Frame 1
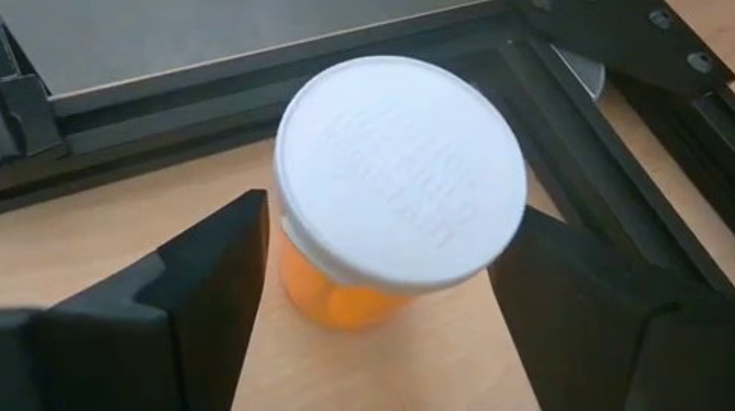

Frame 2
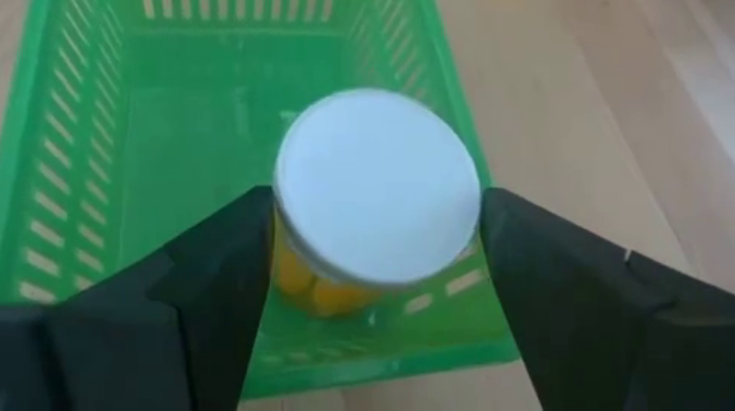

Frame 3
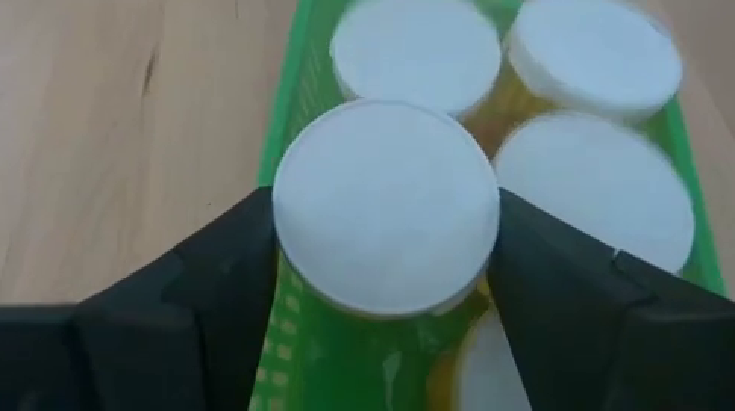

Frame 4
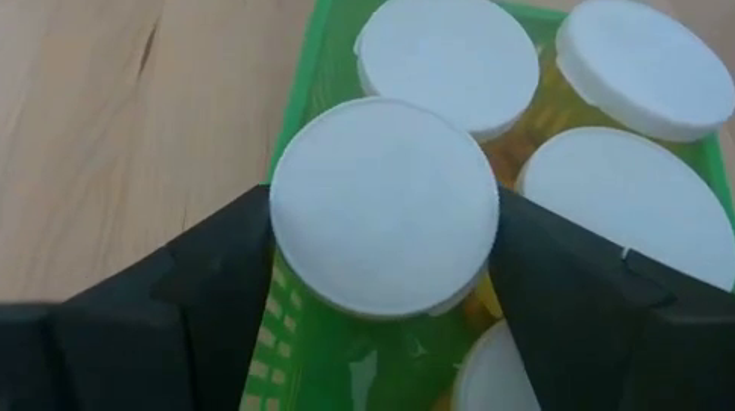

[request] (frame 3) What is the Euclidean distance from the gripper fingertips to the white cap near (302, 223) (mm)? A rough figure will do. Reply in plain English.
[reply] Around 20mm to the white cap near (302, 223).
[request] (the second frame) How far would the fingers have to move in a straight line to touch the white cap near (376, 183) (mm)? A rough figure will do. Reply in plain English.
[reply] Distance is 9mm.
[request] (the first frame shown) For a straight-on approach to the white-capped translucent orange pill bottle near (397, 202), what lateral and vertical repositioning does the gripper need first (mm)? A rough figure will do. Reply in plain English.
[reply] Adjust 0mm to the right and 19mm up.
